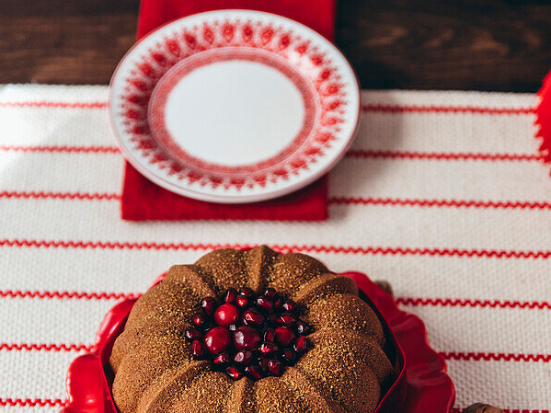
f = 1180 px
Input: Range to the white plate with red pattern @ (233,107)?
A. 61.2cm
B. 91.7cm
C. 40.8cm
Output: B.
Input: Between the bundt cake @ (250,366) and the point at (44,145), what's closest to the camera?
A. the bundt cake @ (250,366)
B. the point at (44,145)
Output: A.
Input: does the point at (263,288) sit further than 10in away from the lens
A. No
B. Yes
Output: B.
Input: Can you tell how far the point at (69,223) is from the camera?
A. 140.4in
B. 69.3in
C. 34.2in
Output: C.
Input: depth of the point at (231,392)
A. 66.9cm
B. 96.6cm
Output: A.
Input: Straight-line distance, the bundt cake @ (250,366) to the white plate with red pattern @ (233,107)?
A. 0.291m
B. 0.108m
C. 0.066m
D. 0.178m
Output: A.
